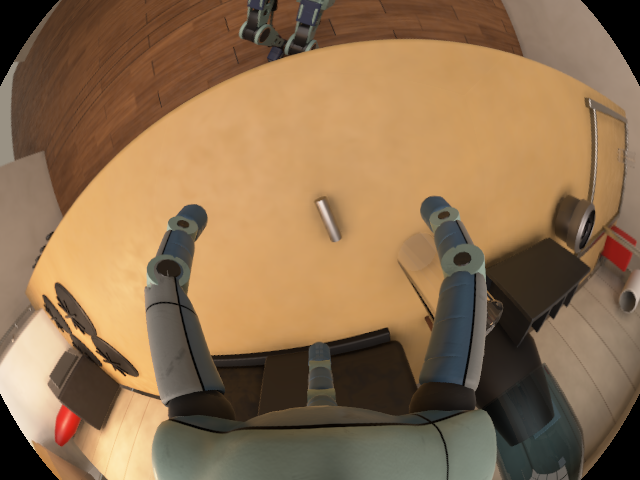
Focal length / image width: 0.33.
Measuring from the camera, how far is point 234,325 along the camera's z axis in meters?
0.353

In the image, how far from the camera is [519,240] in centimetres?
29.7

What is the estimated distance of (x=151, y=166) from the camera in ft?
0.724

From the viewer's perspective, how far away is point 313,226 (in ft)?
0.892

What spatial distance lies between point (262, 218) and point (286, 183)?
0.181 ft

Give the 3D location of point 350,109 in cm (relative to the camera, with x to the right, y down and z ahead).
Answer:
(3.4, -14.7, 20.9)

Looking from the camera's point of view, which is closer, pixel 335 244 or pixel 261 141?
pixel 261 141

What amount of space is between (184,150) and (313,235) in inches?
8.08

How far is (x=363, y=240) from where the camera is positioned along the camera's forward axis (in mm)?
283

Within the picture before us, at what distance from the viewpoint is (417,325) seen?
14.70 inches

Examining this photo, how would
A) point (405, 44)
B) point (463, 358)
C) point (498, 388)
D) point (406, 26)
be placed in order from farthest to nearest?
point (406, 26), point (498, 388), point (405, 44), point (463, 358)

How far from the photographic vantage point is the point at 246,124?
0.211m

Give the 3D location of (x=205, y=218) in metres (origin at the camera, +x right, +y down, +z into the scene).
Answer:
(-0.066, -0.012, 0.110)

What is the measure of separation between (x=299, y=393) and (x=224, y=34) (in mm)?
1567

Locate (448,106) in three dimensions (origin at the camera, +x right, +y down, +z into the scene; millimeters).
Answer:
(165, -172, 202)

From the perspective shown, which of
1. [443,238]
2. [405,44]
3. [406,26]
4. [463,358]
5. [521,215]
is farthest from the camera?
[406,26]

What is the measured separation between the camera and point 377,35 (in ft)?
2.522

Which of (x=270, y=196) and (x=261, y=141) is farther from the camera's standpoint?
(x=270, y=196)

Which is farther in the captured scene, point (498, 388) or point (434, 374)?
point (498, 388)

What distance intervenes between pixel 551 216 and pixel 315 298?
0.552 metres

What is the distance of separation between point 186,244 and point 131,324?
56.2 centimetres

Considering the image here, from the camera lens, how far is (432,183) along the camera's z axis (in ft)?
0.819

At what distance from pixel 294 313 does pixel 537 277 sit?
428 mm
